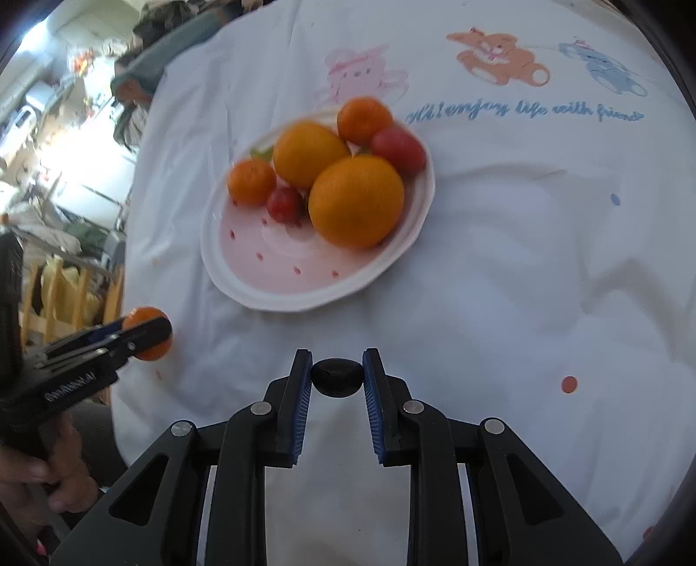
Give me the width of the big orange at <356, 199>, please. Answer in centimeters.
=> My estimate is 5.9 cm.
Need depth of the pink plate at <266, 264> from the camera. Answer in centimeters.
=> It's about 21.1 cm away.
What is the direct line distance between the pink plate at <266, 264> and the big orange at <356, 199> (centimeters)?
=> Somewhere around 10.0 cm.
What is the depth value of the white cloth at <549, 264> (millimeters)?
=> Around 123 mm.
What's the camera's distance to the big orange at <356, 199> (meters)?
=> Depth: 0.143 m.
